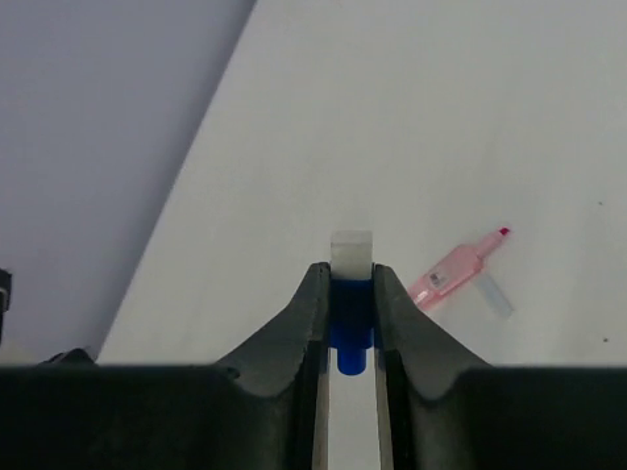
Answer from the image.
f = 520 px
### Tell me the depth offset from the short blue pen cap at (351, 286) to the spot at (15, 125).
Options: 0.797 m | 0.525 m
0.525 m

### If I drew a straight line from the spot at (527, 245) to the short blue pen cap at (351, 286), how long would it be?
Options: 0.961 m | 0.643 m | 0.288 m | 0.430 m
0.288 m

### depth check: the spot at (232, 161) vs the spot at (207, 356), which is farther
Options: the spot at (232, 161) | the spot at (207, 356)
the spot at (232, 161)

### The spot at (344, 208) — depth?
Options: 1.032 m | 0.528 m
0.528 m

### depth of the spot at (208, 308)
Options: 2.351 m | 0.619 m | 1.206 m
0.619 m

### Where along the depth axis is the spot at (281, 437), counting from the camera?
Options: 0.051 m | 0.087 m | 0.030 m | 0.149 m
0.051 m

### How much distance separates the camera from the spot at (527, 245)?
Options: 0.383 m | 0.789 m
0.383 m

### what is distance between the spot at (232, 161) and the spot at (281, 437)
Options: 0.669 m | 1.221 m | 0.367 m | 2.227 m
0.669 m

